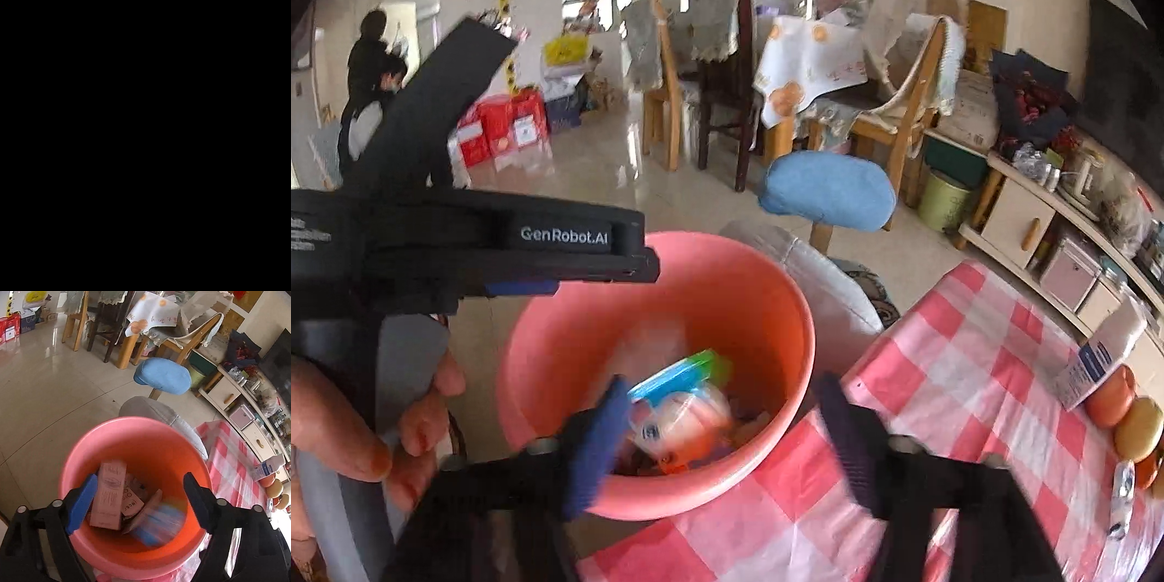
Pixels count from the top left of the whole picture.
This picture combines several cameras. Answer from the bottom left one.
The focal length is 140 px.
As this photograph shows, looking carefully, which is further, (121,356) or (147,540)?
(121,356)

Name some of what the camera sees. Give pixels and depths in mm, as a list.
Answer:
- pink cardboard carton [110, 494]: 228 mm
- round pink plastic bucket [140, 429]: 214 mm

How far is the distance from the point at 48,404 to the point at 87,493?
88.5 centimetres

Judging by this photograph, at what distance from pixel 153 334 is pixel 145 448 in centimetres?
117.1

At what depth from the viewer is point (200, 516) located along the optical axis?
72 millimetres

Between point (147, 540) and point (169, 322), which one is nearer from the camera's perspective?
point (147, 540)

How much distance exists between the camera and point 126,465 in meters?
0.28

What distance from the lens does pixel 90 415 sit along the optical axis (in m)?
0.78

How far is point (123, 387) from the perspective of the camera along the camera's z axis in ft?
3.38

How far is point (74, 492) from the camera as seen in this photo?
82 mm

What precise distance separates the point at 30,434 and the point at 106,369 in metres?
0.83

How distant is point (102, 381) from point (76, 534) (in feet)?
3.49

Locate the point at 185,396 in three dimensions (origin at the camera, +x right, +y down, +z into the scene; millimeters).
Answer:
(414, -406, 1321)

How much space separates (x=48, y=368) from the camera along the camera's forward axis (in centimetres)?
86.3

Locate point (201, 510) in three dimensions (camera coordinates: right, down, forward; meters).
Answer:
(0.035, 0.046, 0.072)

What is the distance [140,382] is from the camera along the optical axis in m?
0.49

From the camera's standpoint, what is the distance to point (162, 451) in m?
0.24

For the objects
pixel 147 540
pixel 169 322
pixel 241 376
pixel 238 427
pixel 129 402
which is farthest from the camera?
pixel 238 427
